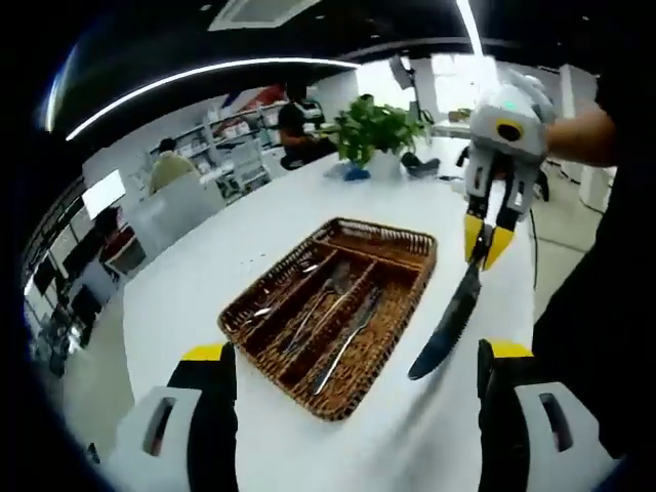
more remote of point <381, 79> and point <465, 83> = point <381, 79>
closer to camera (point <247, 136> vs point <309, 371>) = point <309, 371>
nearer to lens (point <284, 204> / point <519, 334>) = point <519, 334>
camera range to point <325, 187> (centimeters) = 86.6
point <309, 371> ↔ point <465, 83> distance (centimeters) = 557.3
